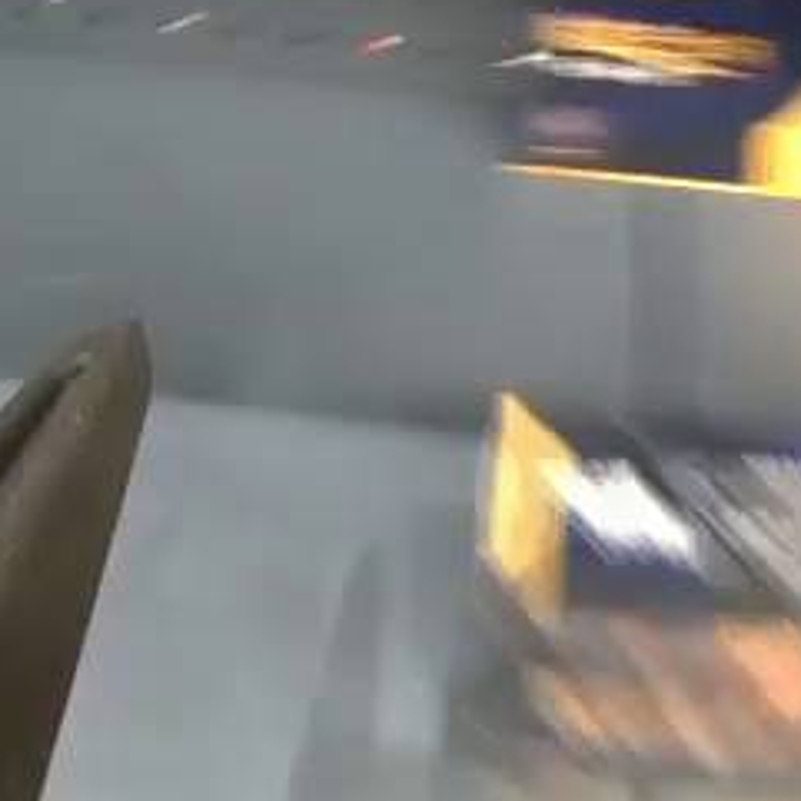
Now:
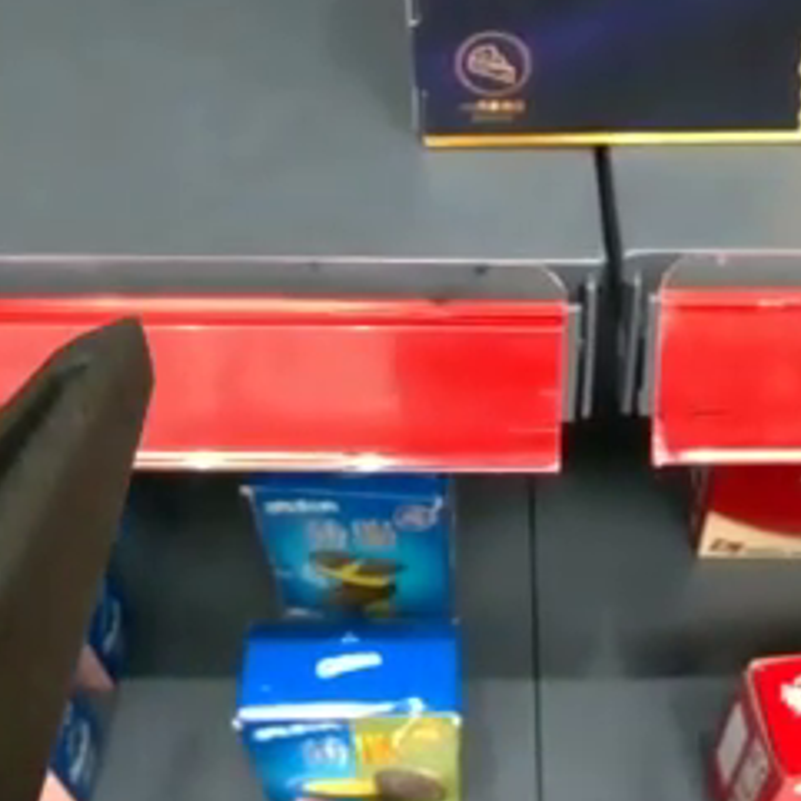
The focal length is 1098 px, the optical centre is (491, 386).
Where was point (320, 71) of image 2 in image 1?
[393, 665]
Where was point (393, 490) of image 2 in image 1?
hidden
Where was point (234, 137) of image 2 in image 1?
[304, 758]
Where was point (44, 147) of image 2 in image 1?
[120, 753]
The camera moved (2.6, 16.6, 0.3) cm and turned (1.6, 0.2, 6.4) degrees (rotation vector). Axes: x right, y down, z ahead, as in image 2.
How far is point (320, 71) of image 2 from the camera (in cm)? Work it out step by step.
In image 1: (393, 665)
Lens distortion: small
With the camera's turn undone = (393, 665) rotated by (-1.6, -0.2, -6.4) degrees = (422, 707)
Disparity in y = 707 - 71 = 636 px
Pixels from centre = 707 - 386 = 321 px
Depth = (focal length * move down - pixels from centre * move ahead) / disparity = (1098 * 16.6 - 321 * 0.3) / 636 = (18226.8 - 96.3) / 636 = 18130.5 / 636 = 28.5 cm
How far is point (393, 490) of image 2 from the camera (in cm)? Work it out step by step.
In image 1: hidden, so can't triangulate
Depth by eye ≈ 51.9 cm
